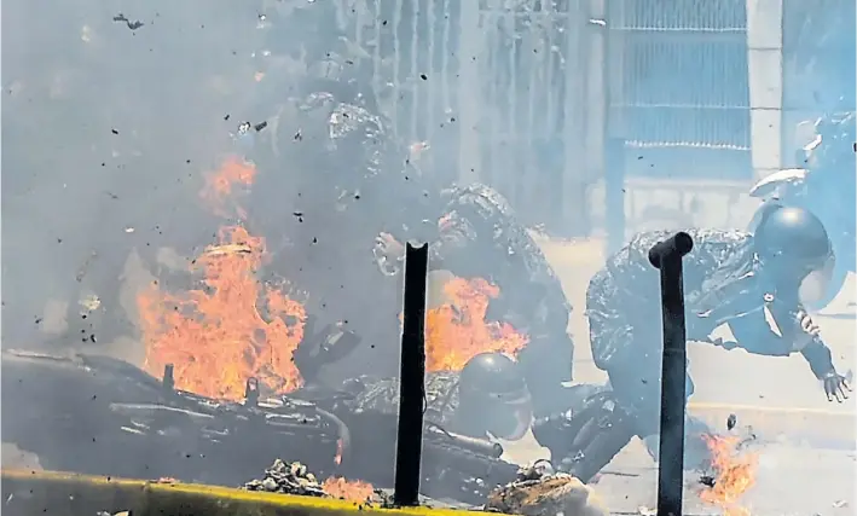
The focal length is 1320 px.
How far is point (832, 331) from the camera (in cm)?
425.8
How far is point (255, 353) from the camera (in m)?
4.298
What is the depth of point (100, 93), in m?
4.342
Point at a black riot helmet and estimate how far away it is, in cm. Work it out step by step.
Pixel: (794, 250)
Edge pixels: (768, 206), (822, 295)
Size in the image = √((822 − 768)² + (295 − 206)²) = 104 px
Real size ≈ 34.0 cm
Distance from the camera = focal length × real size / size in the image = 1320 × 34.0 / 104 = 431.5 cm
